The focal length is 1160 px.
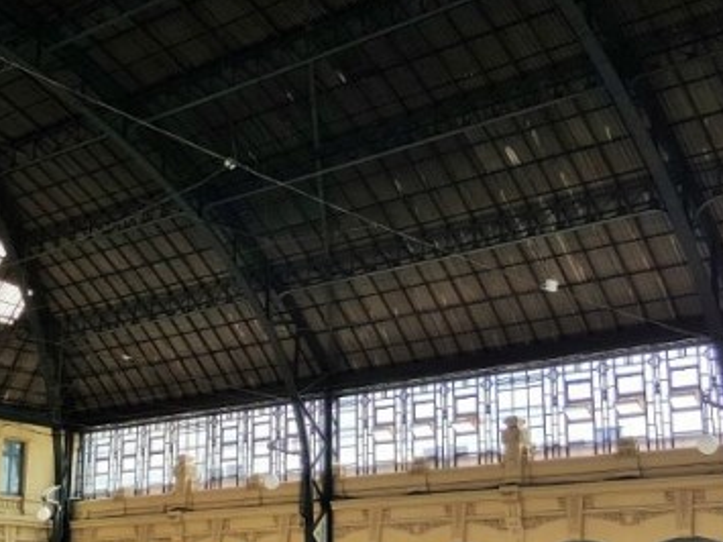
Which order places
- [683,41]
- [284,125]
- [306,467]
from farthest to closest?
[306,467]
[284,125]
[683,41]

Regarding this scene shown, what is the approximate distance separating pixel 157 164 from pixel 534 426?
45.7ft

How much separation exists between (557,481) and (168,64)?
1646cm

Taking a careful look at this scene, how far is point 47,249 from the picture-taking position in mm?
37260

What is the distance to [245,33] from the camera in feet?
93.1

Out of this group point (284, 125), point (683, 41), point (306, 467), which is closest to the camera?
point (683, 41)

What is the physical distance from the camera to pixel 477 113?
2861 centimetres

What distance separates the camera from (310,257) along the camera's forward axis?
35.8 meters

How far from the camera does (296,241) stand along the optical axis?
35.5 metres

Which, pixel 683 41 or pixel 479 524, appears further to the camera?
pixel 479 524

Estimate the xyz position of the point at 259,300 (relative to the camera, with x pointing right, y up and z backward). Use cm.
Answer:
(-318, -92, -3574)

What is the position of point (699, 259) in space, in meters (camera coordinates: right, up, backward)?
(8.41, 0.26, -29.55)

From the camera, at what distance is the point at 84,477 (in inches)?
1837

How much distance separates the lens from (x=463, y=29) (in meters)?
27.6

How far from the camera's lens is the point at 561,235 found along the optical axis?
107ft

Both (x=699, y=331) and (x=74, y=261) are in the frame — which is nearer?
(x=699, y=331)

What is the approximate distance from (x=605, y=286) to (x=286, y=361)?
1046cm

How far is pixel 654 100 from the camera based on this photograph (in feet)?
92.5

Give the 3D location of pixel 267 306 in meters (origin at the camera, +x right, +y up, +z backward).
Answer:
(-2.96, -1.13, -36.22)

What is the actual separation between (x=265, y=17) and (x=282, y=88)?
9.50ft

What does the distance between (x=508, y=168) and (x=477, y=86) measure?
2.97 meters

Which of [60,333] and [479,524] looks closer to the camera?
[479,524]

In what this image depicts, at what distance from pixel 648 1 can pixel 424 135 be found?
6324 mm
